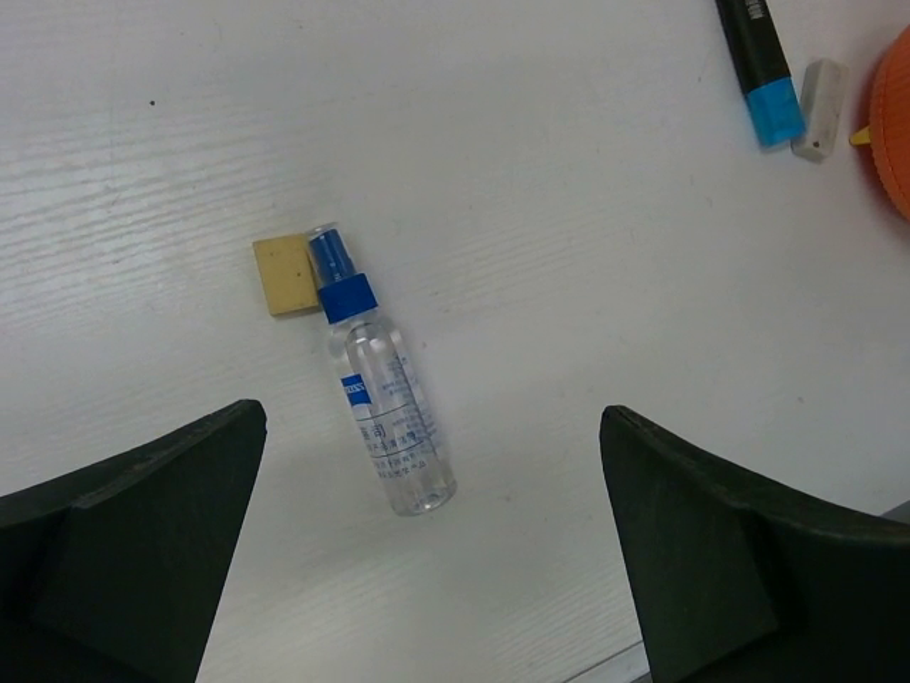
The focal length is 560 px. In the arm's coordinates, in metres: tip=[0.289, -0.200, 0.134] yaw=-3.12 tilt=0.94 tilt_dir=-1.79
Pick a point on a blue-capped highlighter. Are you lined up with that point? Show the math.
Blue-capped highlighter: at (754, 41)
Where the gripper would land if lowered vertically: (372, 395)
Gap right in the picture ≈ 0.207 m
Gap up in the picture ≈ 0.190 m
Picture right, in the arm's axes = (cos(yaw), sin(yaw)) = (cos(-3.12), sin(-3.12)) = (-1.000, -0.022)
Picture up, in the arm's axes = (-sin(yaw), cos(yaw)) = (0.022, -1.000)
Move = gap right × picture right + gap up × picture up = 0.207 × (-1.000, -0.022) + 0.190 × (0.022, -1.000) = (-0.203, -0.195) m
Target = tip + move = (0.289, -0.200) + (-0.203, -0.195) = (0.086, -0.395) m
Length of the move = √((-0.203)² + (-0.195)²) = 0.281 m
Lined up (within 0.02 m)? 0.281 ≥ 0.02, so no
